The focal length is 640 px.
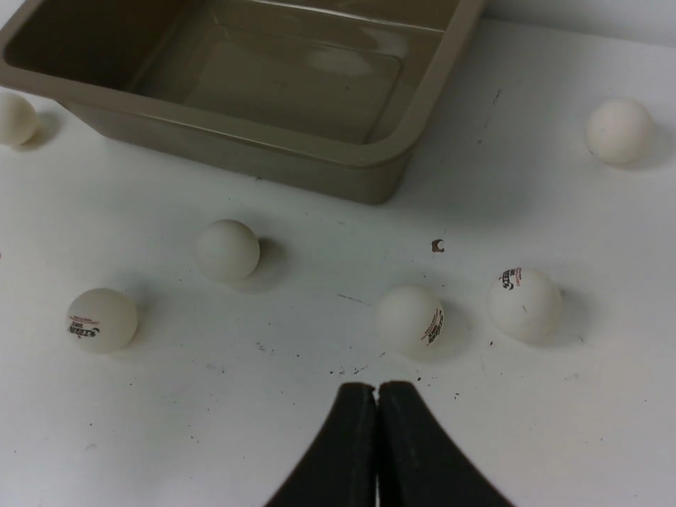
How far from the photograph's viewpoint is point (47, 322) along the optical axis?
0.42m

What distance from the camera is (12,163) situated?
501mm

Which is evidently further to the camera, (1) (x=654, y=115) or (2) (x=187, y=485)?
(1) (x=654, y=115)

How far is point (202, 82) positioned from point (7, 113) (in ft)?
0.47

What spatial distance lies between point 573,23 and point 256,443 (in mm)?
371

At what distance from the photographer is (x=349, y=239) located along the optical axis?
416 millimetres

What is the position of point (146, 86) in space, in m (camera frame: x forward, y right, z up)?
(0.516, -0.152, 0.132)

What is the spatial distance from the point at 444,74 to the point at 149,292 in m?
0.23

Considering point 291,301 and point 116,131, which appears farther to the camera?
point 116,131

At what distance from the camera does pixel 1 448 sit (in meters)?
0.38

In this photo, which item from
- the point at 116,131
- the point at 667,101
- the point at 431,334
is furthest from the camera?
the point at 116,131

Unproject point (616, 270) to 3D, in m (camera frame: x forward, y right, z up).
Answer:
(0.374, 0.164, -0.010)

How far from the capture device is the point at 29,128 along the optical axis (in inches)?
19.53

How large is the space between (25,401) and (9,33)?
0.24 meters

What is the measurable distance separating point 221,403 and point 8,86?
24.0cm

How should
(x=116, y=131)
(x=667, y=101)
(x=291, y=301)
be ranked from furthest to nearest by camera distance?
(x=116, y=131) → (x=667, y=101) → (x=291, y=301)

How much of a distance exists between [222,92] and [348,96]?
0.10 meters

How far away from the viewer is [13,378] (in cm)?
40.5

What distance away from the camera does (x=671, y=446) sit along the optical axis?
12.67 inches

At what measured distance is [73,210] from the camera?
46.7 centimetres

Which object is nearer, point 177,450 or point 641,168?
point 177,450

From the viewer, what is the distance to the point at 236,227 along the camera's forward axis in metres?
0.39

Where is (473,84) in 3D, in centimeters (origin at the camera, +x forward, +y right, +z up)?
(46.5, 9.9, 12.3)
